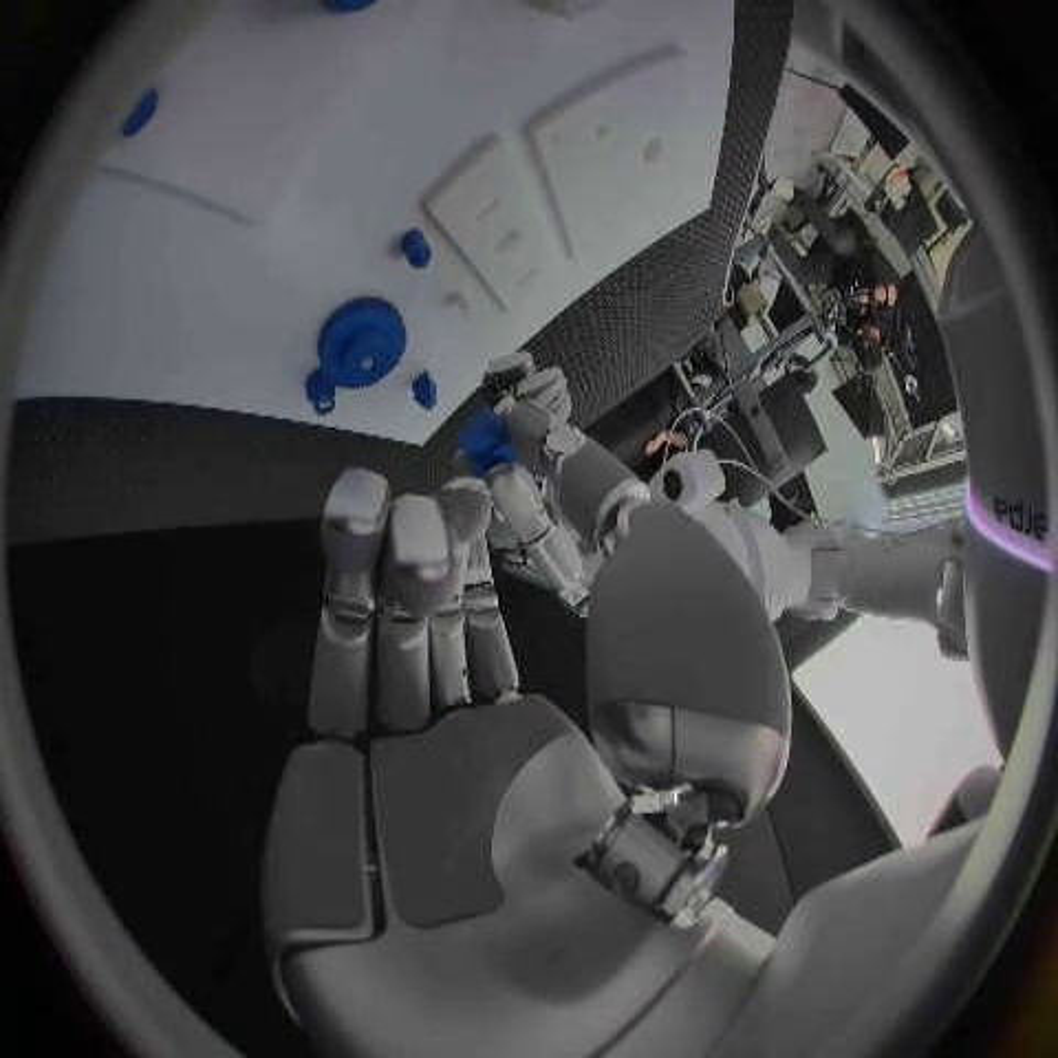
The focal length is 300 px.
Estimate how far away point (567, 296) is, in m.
0.245
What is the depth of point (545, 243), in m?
0.176
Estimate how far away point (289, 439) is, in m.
0.203
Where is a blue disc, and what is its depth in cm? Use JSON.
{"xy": [362, 340], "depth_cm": 15.2}
